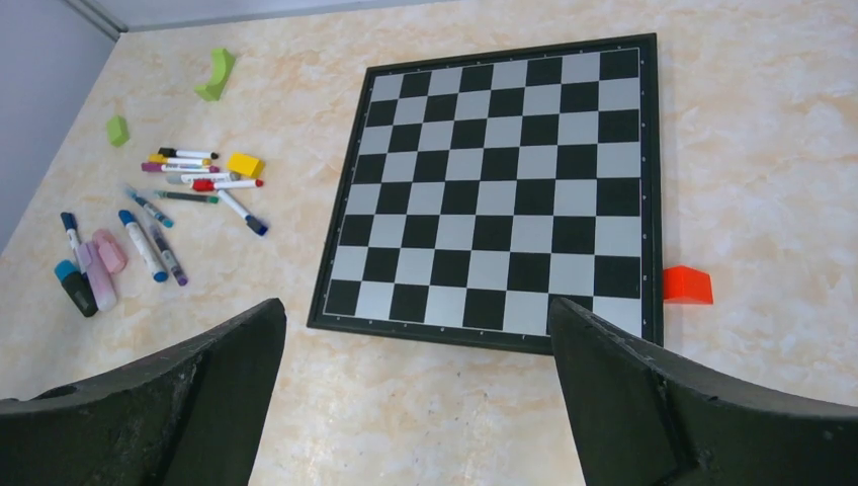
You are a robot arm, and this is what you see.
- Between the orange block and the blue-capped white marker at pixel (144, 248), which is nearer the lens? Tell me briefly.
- The orange block, it seems.
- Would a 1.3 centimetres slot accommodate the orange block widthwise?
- No.
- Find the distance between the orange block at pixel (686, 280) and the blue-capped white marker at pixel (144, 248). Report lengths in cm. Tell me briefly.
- Looks like 62 centimetres.
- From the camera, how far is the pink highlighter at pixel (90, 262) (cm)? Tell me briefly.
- Approximately 58 centimetres.
